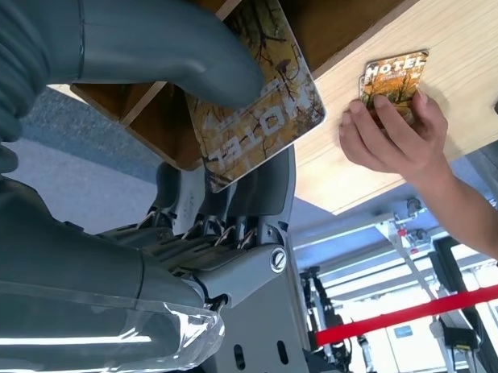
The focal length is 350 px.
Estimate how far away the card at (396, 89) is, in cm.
33.8
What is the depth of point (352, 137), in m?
0.348
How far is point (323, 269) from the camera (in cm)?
306.7
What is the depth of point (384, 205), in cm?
238.0
